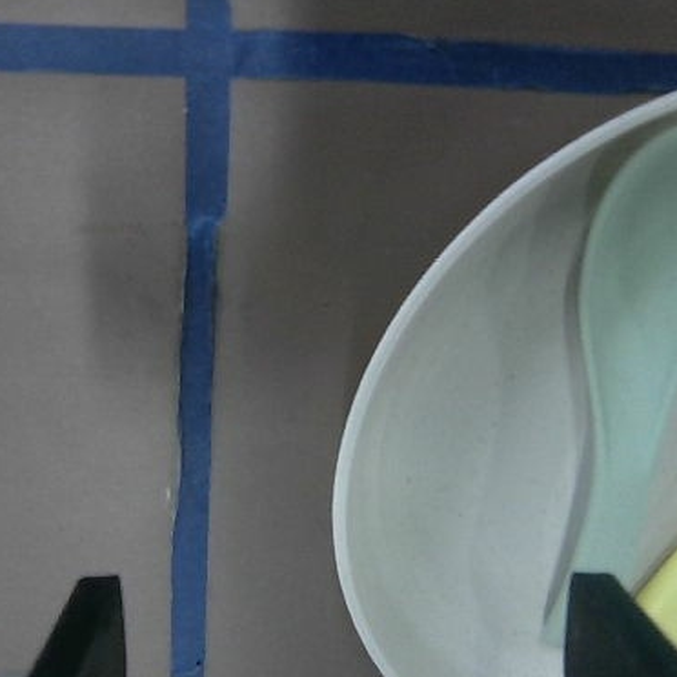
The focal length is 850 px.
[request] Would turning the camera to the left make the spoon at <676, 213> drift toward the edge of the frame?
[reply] Yes
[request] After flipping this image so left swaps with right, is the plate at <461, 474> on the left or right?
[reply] Left
